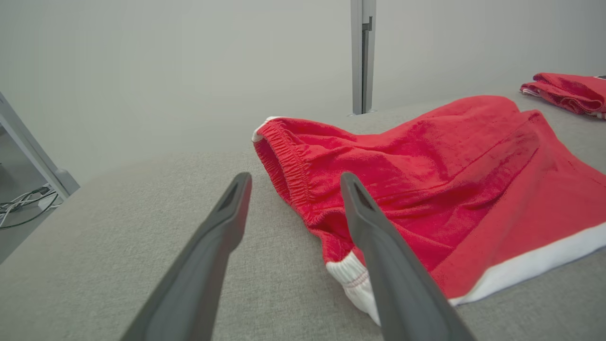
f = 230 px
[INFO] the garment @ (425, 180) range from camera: 190mm
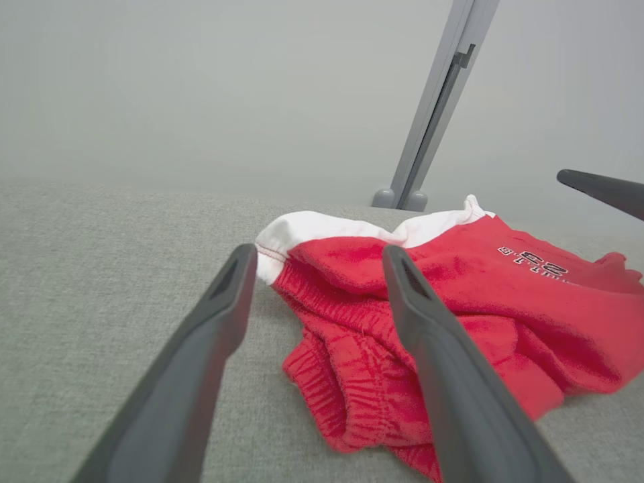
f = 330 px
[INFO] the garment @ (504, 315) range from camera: 199mm
